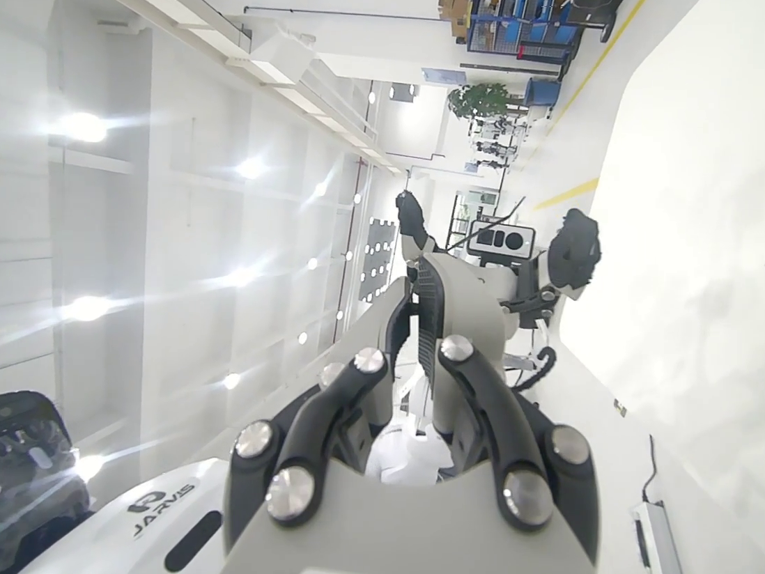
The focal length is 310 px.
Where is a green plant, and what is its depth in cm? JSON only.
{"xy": [483, 99], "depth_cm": 512.1}
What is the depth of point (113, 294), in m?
3.80
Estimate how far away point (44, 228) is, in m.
3.21
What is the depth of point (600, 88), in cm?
294.1
